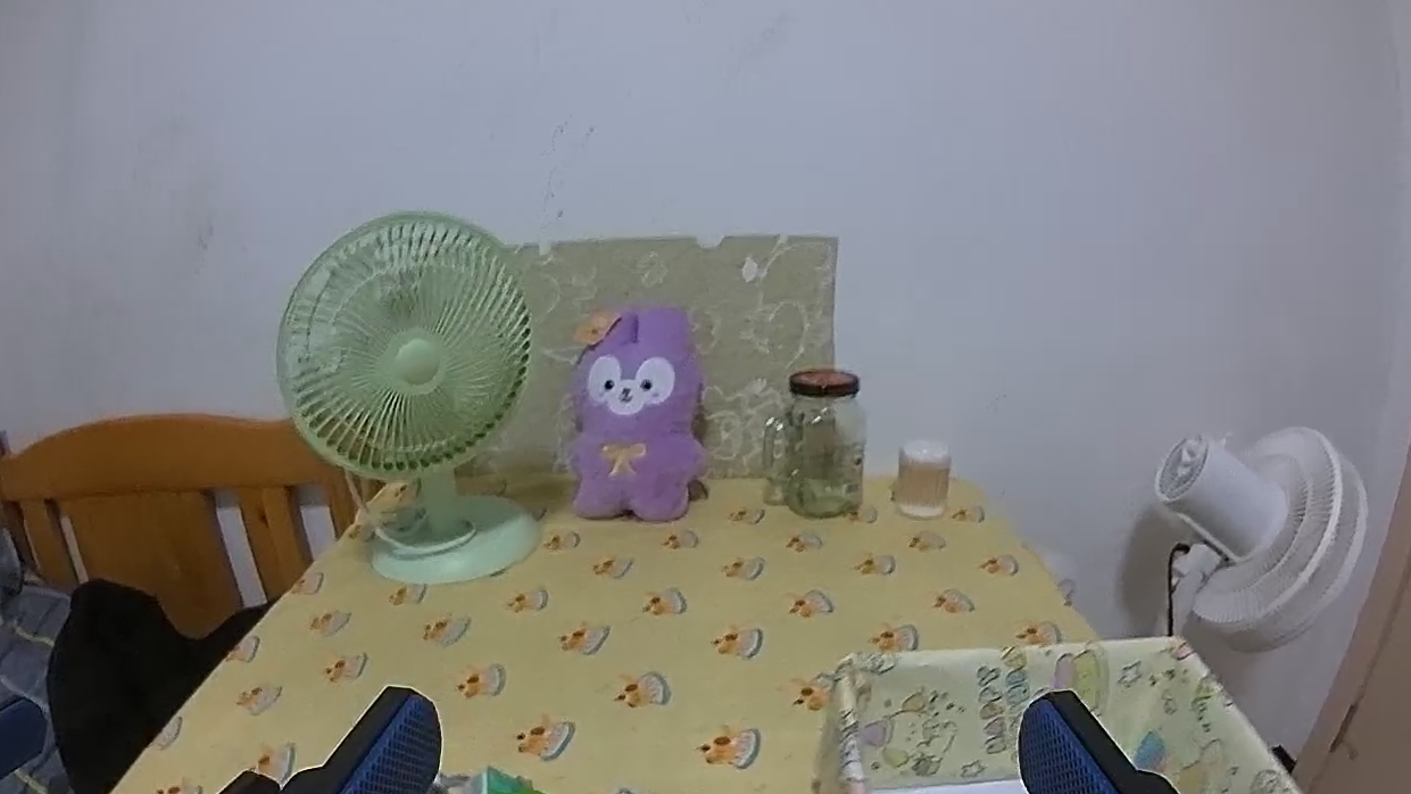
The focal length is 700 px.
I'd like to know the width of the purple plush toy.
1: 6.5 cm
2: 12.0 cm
2
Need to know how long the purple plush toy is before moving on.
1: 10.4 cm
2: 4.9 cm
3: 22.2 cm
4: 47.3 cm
3
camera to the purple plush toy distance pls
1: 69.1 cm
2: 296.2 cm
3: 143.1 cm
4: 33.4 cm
1
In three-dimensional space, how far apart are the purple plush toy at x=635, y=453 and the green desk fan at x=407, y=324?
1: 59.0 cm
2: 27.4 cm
2
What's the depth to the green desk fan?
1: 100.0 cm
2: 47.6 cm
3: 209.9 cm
2
